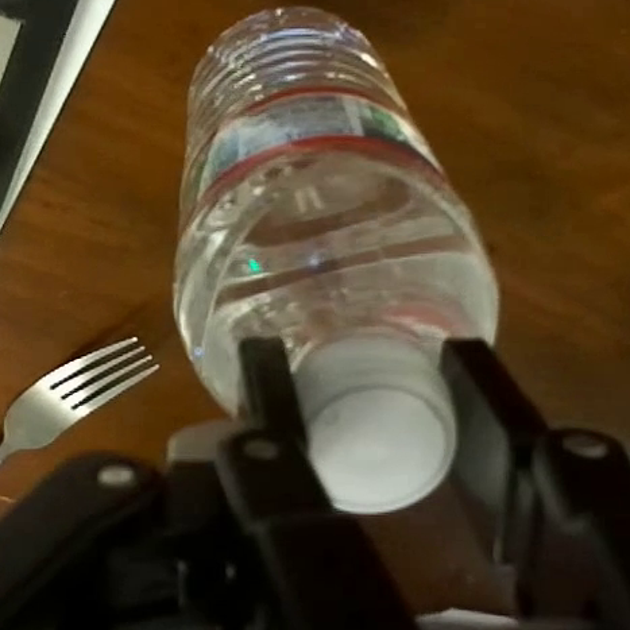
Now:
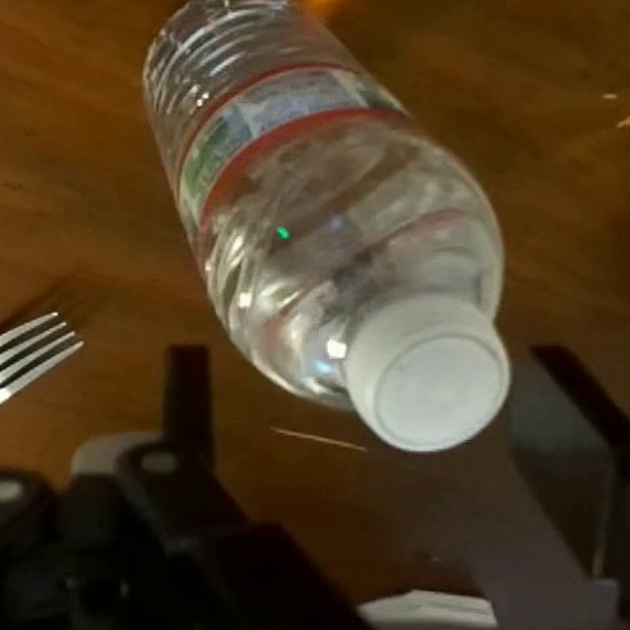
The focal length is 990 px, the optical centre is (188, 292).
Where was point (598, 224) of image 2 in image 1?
[627, 269]
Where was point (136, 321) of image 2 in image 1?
hidden
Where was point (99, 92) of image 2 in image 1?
[182, 141]
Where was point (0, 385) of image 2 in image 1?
[78, 403]
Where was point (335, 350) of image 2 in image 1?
moved
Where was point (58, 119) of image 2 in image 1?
[145, 164]
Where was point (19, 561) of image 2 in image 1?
on the gripper
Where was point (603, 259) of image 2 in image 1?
out of view
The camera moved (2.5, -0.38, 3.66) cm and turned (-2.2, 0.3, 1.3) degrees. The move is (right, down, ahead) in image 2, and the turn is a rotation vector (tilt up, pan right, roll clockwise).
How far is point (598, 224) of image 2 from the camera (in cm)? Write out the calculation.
In image 1: (627, 269)
Lens distortion: small
Corrected for the turn = (627, 269) rotated by (2.2, -0.3, -1.3) degrees = (621, 221)
Parallax in x = 621 − 598 = 23 px
Pixels from centre = 621 − 188 = 433 px
Depth = (focal length × move right − pixels from centre × move ahead) / parallax = (990 × 2.5 − 433 × 3.66) / 23 = (2475 − 1584.78) / 23 = 890.22 / 23 = 38.7 cm
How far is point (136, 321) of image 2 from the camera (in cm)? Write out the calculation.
In image 1: hidden, so can't triangulate
Estimated depth ≈ 38.3 cm
